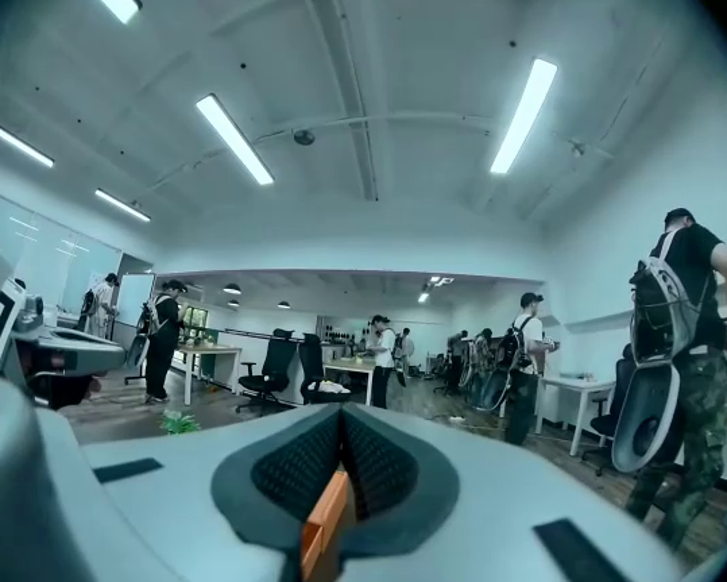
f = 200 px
Looking through the camera, the spot at <188, 255> is about 12.0 feet away.
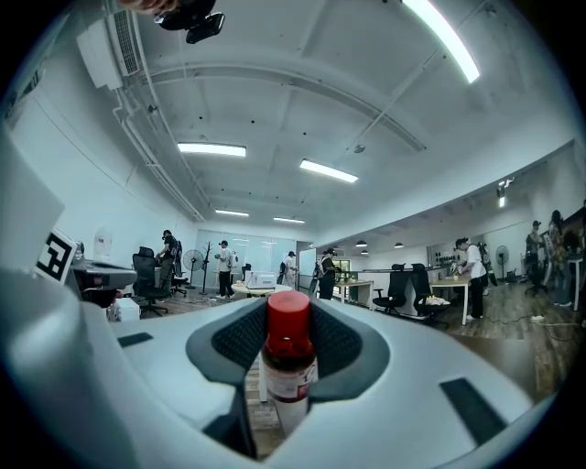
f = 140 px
Looking through the camera, the spot at <211, 139> is about 8.3 feet away.
